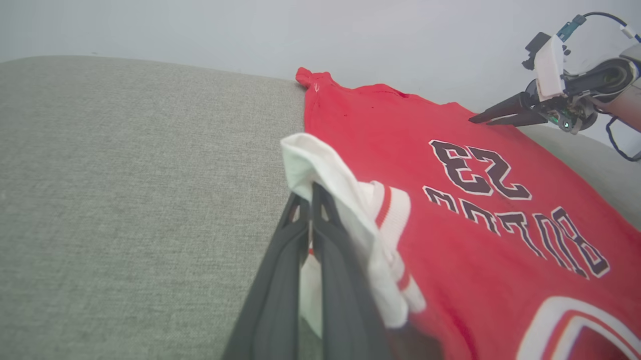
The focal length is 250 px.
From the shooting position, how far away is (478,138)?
0.30 m

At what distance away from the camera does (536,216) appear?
21.0 centimetres

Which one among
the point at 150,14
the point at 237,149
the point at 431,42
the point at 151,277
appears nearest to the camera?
the point at 151,277

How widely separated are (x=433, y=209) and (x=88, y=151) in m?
0.26

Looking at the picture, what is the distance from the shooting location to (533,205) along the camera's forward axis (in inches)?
8.78

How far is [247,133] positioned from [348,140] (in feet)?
0.32

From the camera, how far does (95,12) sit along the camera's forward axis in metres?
0.40

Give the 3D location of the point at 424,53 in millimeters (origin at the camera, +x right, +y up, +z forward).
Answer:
(224, 252, 511)

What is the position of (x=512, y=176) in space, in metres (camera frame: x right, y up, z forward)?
(0.206, -0.004, 0.254)

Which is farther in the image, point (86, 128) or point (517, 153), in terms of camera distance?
point (517, 153)

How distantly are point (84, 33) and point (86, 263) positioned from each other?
0.53 meters

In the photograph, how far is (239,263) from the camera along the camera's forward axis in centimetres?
13.6

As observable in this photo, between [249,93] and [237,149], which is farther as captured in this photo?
[249,93]

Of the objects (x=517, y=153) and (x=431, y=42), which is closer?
(x=517, y=153)

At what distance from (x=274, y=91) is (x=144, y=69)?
0.519 feet

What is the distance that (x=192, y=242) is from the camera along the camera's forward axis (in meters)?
0.14

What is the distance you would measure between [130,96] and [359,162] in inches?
9.13

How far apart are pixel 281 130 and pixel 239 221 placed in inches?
4.33

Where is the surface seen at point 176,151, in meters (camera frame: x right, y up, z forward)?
(-0.110, 0.016, 0.186)

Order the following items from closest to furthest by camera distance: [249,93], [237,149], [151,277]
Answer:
[151,277] < [237,149] < [249,93]

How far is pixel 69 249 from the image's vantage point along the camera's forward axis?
0.12 metres

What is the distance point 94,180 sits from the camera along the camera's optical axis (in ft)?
0.51

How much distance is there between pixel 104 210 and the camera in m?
0.14
